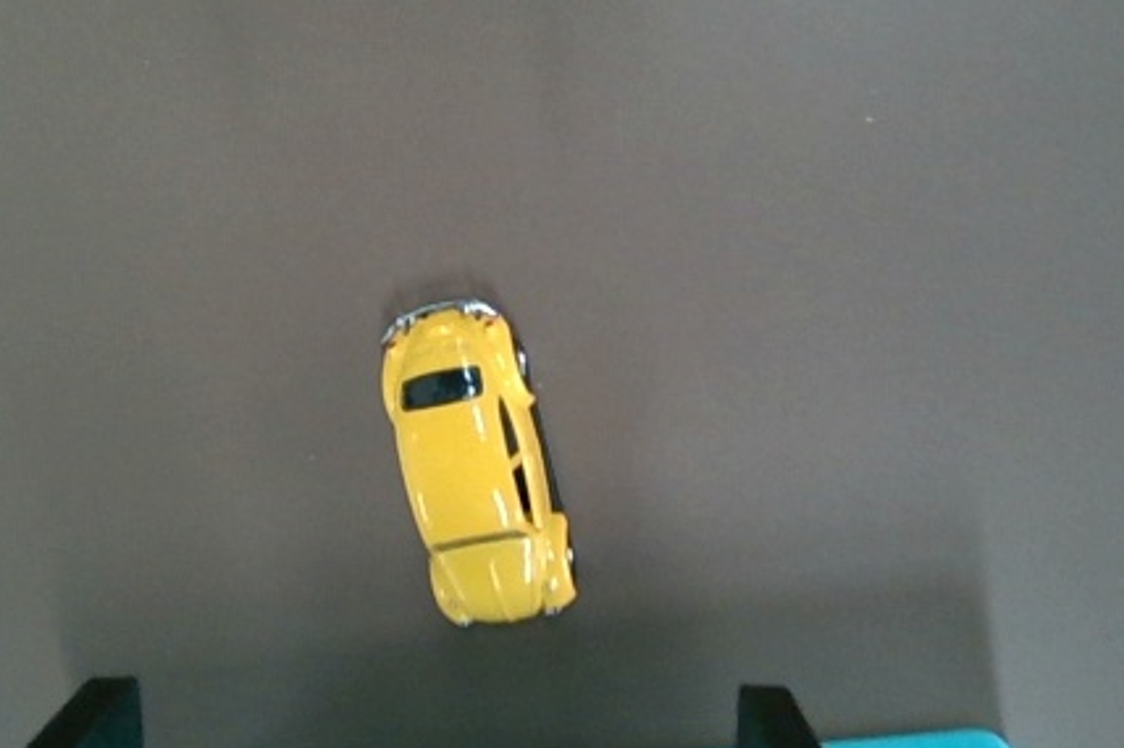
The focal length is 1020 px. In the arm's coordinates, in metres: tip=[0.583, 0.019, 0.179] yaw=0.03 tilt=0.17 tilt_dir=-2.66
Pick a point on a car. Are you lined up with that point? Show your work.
Car: pixel (476, 473)
Where the gripper would land: (560, 414)
Error right in the image ≈ -0.022 m
Error up in the image ≈ -0.011 m
Image right, in the arm's axes = (cos(yaw), sin(yaw)) = (cos(0.03), sin(0.03)) = (1.000, 0.030)
Image up, in the arm's axes = (-sin(yaw), cos(yaw)) = (-0.030, 1.000)
Move = error right × image right + error up × image up = -0.022 × (1.000, 0.030) + (-0.011) × (-0.030, 1.000) = (-0.022, -0.012) m
New position = tip + move = (0.583, 0.019) + (-0.022, -0.012) = (0.561, 0.007) m
Length of the move = √((-0.022)² + (-0.012)²) = 0.025 m
Lined up (within 0.02 m)? 0.025 ≥ 0.02, so no
